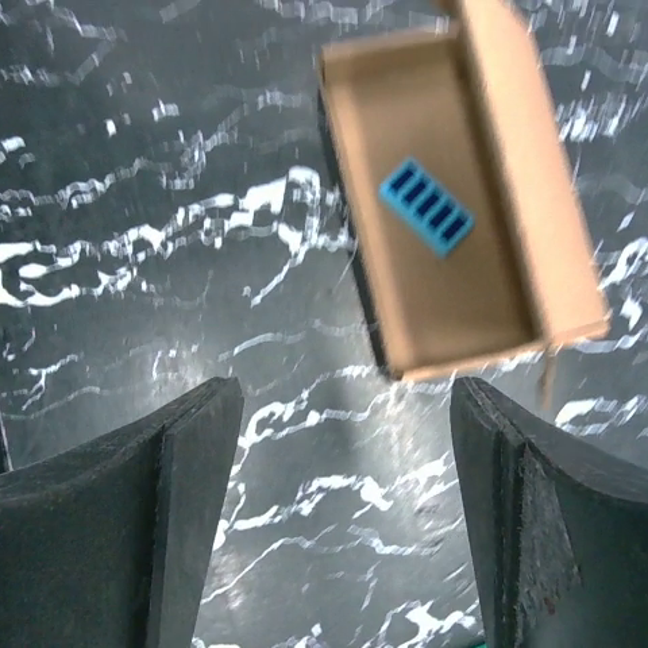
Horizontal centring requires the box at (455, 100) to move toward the left.
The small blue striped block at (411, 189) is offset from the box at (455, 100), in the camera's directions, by 3 cm to the left, 6 cm down and 2 cm back.
